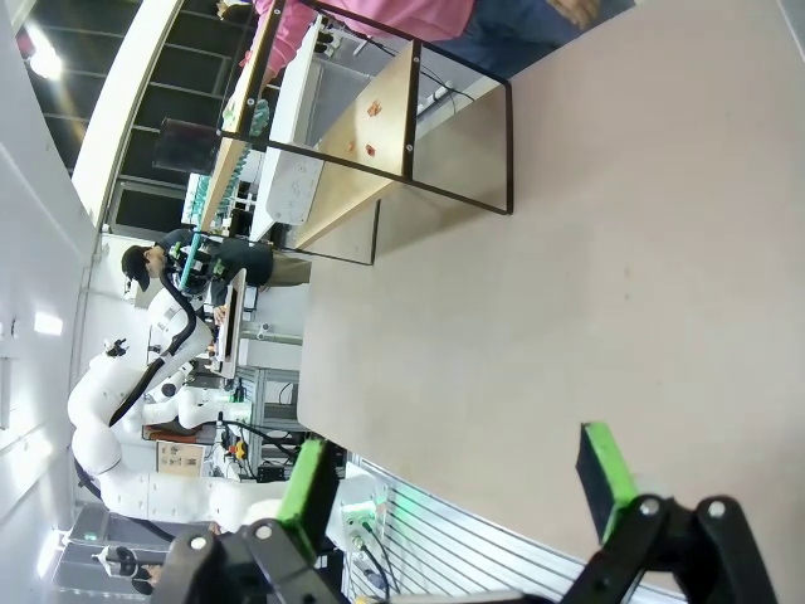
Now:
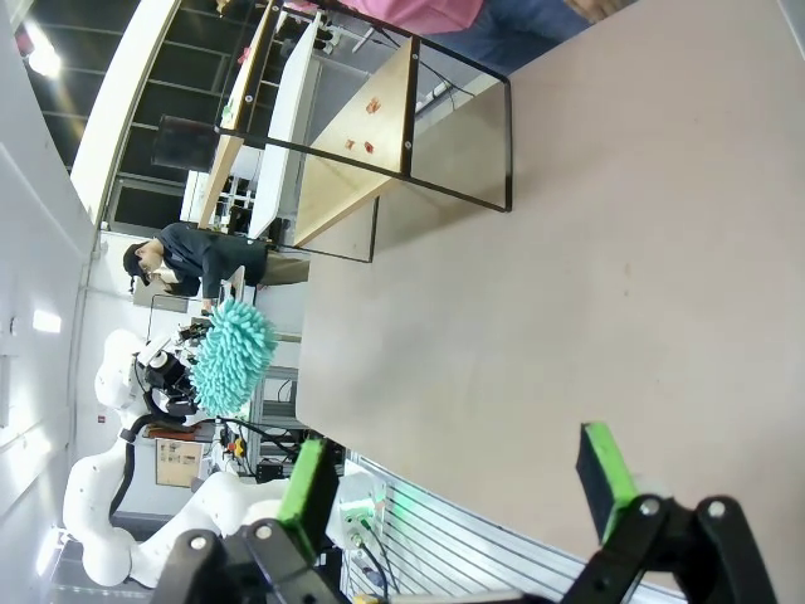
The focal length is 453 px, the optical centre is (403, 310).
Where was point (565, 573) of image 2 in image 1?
[564, 574]
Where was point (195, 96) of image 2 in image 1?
[196, 99]
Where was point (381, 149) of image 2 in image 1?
[383, 152]
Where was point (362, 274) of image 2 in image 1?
[363, 277]
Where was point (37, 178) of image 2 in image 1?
[38, 180]
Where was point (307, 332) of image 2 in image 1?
[308, 335]
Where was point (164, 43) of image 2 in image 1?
[165, 46]
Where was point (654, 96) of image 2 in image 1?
[654, 99]
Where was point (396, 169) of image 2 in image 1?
[398, 172]
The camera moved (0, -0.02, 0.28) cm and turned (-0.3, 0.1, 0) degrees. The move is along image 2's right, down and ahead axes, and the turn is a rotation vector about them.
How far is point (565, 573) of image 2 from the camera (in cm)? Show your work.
Same point in image 1: (564, 574)
Lens distortion: too large to triangulate
Depth: about 54.0 cm
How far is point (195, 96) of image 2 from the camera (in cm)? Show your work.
Same point in image 1: (196, 99)
Lens distortion: too large to triangulate
Depth: about 441.5 cm
